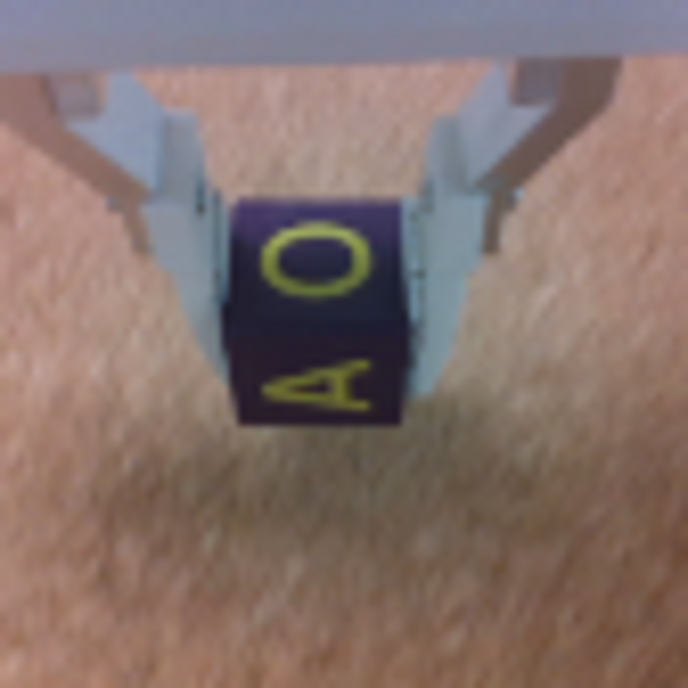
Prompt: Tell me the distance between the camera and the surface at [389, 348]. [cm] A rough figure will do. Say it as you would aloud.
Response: Seventeen centimetres.

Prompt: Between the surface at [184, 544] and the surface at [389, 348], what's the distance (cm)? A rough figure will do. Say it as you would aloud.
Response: Six centimetres.

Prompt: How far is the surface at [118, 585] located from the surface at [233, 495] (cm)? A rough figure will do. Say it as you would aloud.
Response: Three centimetres.

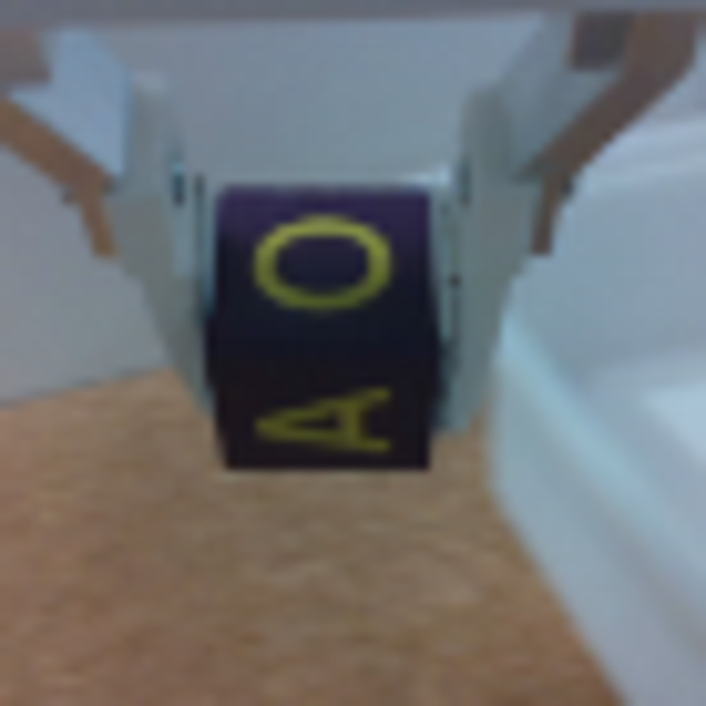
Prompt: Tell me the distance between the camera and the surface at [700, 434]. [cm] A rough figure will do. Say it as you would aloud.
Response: Thirty-nine centimetres.

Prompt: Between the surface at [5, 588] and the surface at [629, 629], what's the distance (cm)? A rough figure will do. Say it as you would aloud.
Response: Twenty-two centimetres.

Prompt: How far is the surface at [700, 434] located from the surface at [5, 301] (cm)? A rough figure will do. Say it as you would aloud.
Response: Twenty-eight centimetres.

